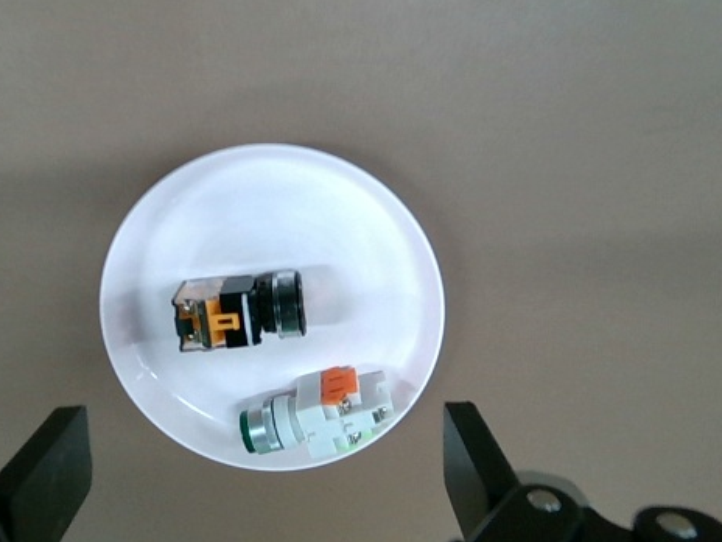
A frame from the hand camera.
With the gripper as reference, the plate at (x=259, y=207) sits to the left.
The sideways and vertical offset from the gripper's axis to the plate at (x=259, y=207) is 12mm to the left and 34mm up.
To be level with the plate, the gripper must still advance 167mm.
